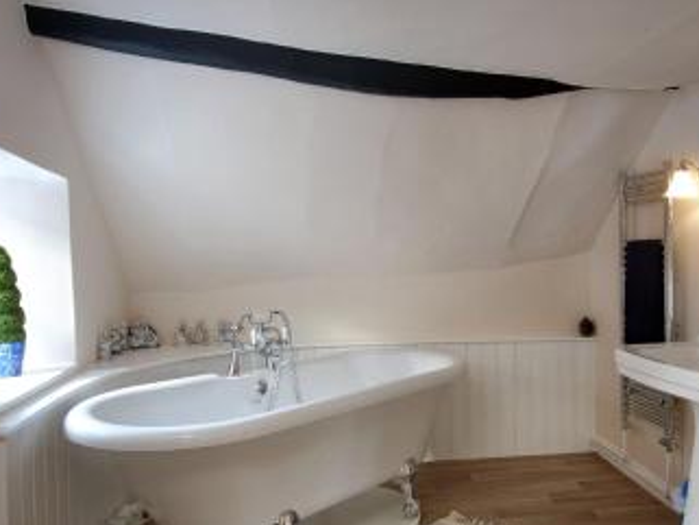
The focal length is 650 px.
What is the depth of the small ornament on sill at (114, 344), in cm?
303.3
